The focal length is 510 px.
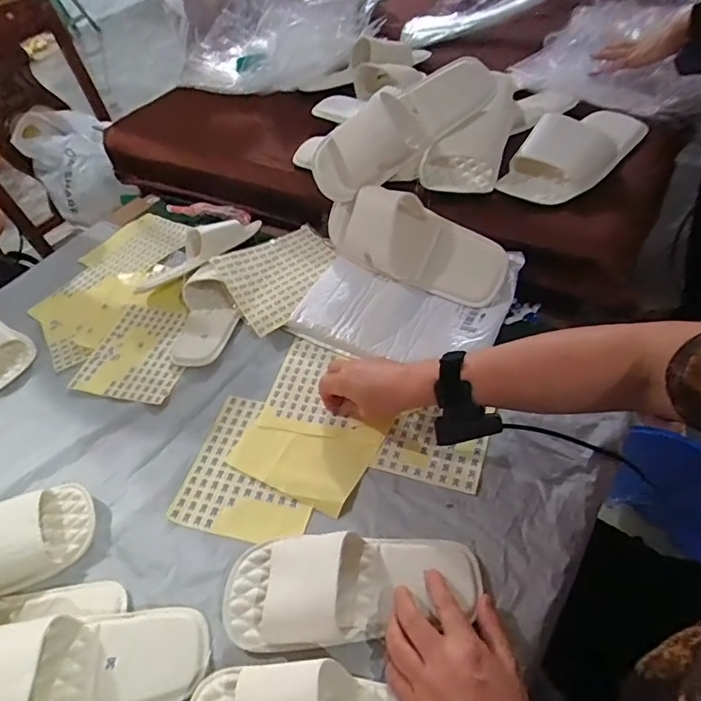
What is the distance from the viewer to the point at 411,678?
1.292 feet

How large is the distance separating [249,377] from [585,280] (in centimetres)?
44.8

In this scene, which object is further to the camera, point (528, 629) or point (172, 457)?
point (172, 457)

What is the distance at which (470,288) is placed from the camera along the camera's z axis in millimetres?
664

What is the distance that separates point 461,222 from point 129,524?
0.54 meters

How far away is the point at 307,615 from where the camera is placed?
44.2 centimetres

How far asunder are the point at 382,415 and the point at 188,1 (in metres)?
1.17

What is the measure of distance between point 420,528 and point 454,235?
376 millimetres

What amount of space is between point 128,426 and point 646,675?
0.61 m

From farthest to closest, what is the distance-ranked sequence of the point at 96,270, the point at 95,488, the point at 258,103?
the point at 258,103, the point at 96,270, the point at 95,488

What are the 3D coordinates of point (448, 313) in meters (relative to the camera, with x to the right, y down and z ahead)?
(0.129, -0.048, 0.664)

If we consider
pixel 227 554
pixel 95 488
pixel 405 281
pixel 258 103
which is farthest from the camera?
pixel 258 103

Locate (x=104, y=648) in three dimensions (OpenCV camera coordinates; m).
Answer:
(-0.220, 0.266, 0.451)

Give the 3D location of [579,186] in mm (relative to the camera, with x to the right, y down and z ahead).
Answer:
(311, -223, 687)

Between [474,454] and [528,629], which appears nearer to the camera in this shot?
[528,629]

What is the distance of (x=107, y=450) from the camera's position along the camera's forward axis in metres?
0.63

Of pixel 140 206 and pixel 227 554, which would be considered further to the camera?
pixel 140 206

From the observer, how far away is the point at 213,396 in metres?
0.67

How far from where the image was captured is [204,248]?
80.8cm

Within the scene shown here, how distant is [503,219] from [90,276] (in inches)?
27.04

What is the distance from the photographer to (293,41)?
1106mm

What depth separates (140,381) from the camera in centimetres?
70.0

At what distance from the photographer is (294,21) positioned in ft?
3.49
